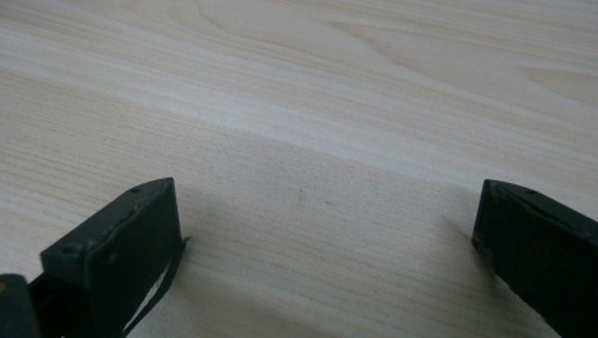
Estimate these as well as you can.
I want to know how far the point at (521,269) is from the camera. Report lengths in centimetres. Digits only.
7.8
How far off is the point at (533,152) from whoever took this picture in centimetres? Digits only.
13.9
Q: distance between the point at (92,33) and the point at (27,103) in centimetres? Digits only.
5.2
